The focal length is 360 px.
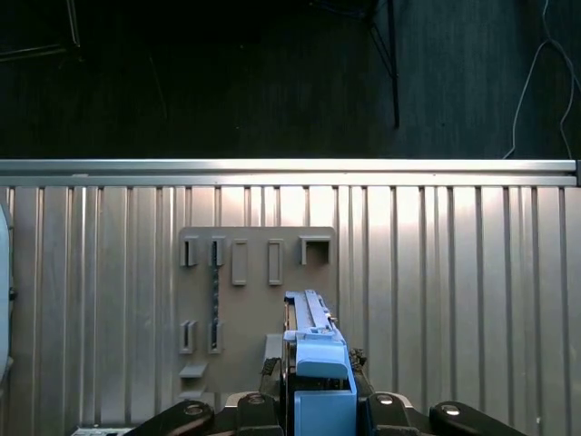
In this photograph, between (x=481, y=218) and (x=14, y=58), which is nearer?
(x=481, y=218)

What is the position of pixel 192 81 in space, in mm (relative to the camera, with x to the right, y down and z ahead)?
(-352, -507, 1287)

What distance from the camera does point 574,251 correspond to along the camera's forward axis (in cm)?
49.1

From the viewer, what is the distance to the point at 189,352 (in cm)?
44.5

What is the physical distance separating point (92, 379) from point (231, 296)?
21.6 centimetres

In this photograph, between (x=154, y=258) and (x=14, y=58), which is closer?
(x=154, y=258)

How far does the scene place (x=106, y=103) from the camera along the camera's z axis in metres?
1.283

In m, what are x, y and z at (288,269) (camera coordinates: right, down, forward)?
(-0.003, 0.062, 0.471)

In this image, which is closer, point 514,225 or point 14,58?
point 514,225

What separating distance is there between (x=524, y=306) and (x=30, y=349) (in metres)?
0.667

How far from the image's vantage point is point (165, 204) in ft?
1.567

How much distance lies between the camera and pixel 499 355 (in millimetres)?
486

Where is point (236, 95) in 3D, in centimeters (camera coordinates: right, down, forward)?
(-19.4, -45.3, 128.5)

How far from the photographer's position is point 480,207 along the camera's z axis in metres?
0.491

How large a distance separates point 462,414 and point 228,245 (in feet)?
1.281

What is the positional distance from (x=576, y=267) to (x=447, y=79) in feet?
3.354

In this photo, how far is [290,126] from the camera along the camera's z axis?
4.208 ft

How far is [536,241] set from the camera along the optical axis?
1.610ft

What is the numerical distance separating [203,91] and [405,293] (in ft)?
3.565

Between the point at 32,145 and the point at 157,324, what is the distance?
3.838ft

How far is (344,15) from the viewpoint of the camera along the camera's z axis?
130.3 centimetres
